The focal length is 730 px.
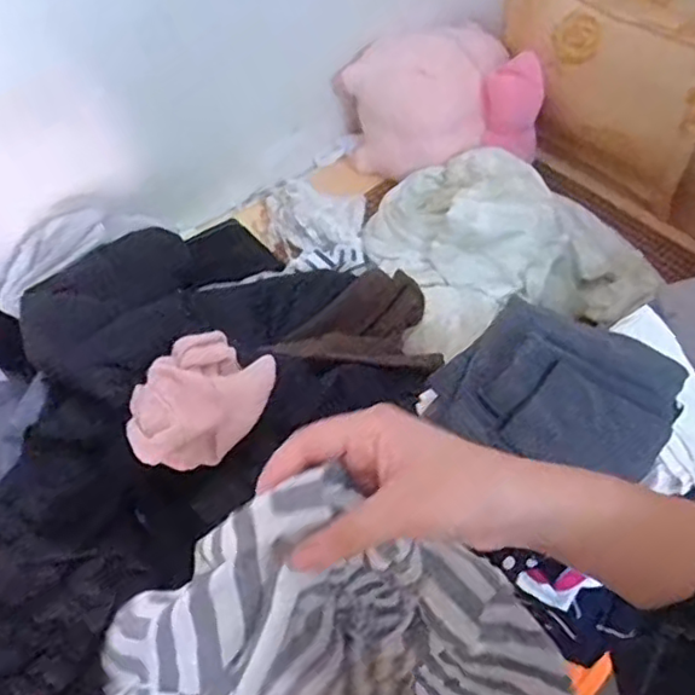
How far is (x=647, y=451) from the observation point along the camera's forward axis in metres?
0.772

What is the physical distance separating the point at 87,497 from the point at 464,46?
44.67 inches

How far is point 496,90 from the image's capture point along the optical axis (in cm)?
150.4

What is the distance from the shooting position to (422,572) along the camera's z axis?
1.203 feet

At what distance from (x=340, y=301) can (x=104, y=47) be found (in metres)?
0.780

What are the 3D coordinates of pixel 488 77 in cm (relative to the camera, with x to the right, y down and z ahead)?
(28.7, -54.4, 149.9)

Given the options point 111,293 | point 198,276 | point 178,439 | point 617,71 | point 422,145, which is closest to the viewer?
point 178,439

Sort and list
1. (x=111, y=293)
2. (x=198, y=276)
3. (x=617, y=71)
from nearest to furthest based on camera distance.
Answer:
(x=111, y=293), (x=198, y=276), (x=617, y=71)

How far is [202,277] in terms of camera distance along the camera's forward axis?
1.282 meters

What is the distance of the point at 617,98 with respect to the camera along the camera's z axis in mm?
1455

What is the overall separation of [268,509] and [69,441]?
78.1cm

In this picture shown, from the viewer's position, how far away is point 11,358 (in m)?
1.232

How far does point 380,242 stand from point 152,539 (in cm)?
79.2

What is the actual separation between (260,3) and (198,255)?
63.0cm

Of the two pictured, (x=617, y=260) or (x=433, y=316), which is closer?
(x=433, y=316)

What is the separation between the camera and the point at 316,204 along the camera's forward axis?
4.963 ft

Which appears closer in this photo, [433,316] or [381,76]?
[433,316]

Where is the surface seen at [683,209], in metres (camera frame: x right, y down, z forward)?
(0.688, -0.281, 1.484)

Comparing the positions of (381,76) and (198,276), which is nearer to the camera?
(198,276)

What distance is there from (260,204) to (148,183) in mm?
276

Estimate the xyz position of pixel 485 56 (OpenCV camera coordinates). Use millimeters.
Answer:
(288, -605, 1544)

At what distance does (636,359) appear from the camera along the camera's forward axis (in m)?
0.804

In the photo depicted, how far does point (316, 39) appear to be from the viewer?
5.351 ft
